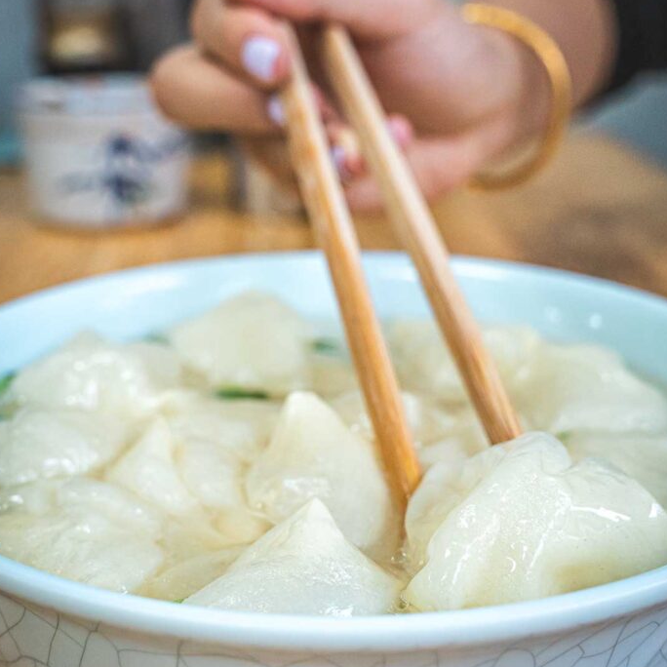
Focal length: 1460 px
> what is distance of the surface at (166, 464) to the camera
Reply in plain English.
The distance from the camera to the surface at (166, 464) is 32.0 centimetres.
> Report the depth value at the blue and white ceramic jar. Reply in plain English.
The blue and white ceramic jar has a depth from the camera of 56.1 centimetres.
> distance camera the gold bangle bracelet
Reply in plain English.
The gold bangle bracelet is at a depth of 52.8 centimetres.
> The blue and white ceramic jar @ (101, 153) is how far from the white dumpling @ (529, 527)? Reply in plain English.
distance from the white dumpling @ (529, 527) to the blue and white ceramic jar @ (101, 153) is roughly 32.8 centimetres
